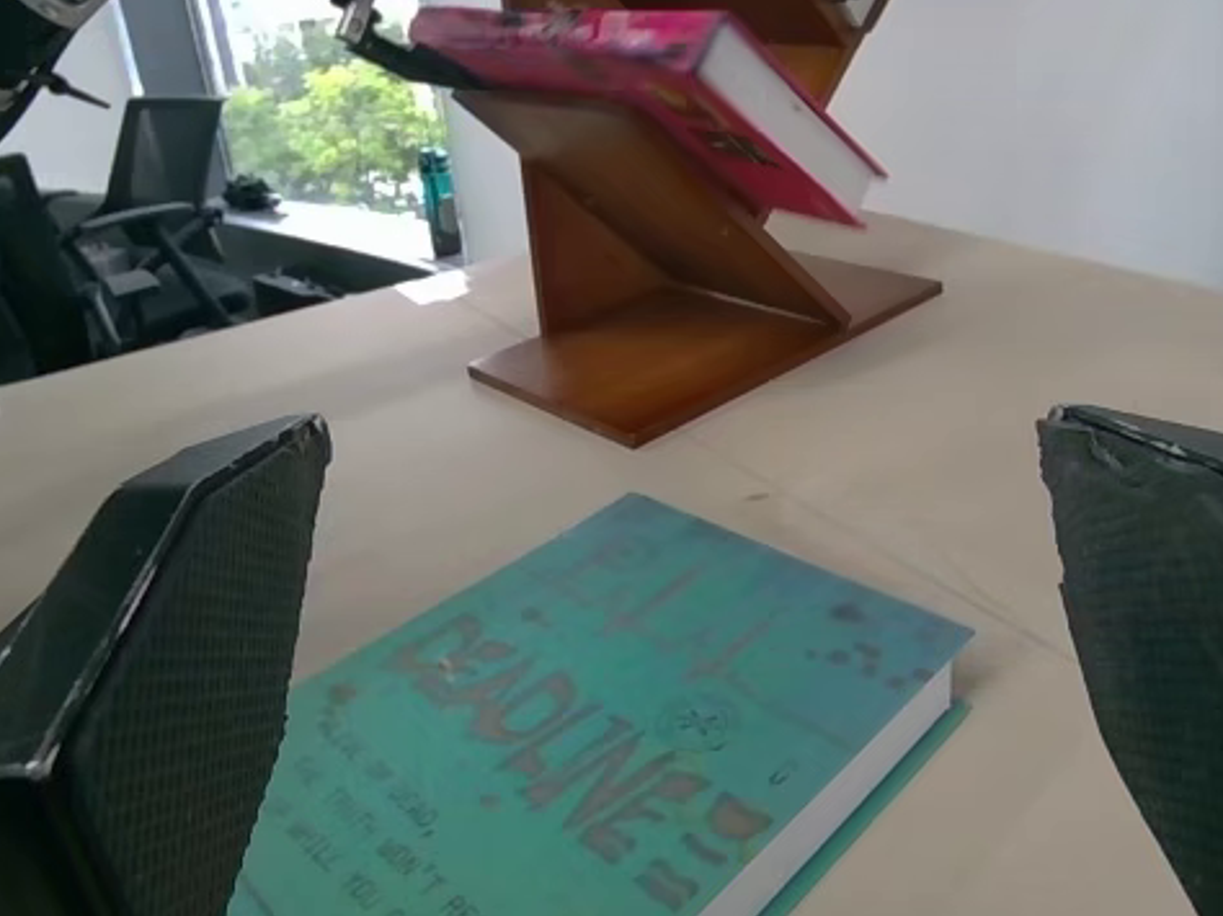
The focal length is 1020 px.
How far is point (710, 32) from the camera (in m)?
0.416
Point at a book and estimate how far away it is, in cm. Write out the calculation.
Location: (643, 104)
Edges: (517, 11), (884, 177)
Size in the image = √((884 - 517)² + (177 - 11)²) = 403 px
Actual size ≈ 20.1 cm
Distance = focal length · actual size / size in the image = 1020 · 20.1 / 403 = 50.9 cm
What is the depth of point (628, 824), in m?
0.266
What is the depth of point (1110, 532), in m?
0.087
